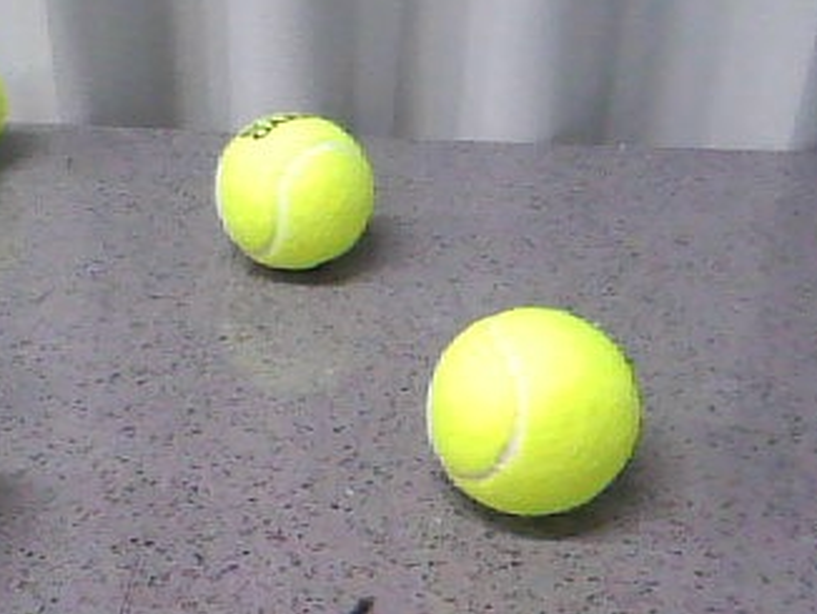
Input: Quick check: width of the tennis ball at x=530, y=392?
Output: 6.6 centimeters
